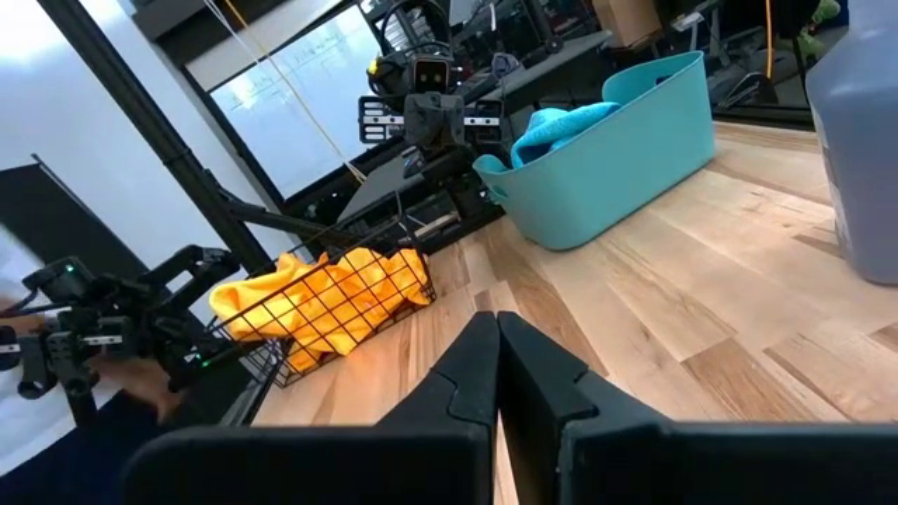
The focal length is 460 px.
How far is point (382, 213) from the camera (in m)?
1.163
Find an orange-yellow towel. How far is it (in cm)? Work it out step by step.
Location: (329, 307)
Opposite edges: (243, 339), (417, 254)
Span in the image = sqrt((417 - 243)**2 + (339 - 254)**2) = 194 px
Actual span ~ 25.9 cm
Distance from the camera = focal length * actual span / span in the image = 460 * 25.9 / 194 = 61.4 cm
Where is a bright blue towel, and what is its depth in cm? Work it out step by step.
Location: (556, 125)
Opposite edges: (512, 147), (602, 102)
Span in the image = sqrt((602 - 512)**2 + (147 - 102)**2) = 101 px
Actual span ~ 11.0 cm
Distance from the camera = focal length * actual span / span in the image = 460 * 11.0 / 101 = 50.1 cm
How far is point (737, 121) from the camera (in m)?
0.609
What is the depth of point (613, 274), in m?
0.446
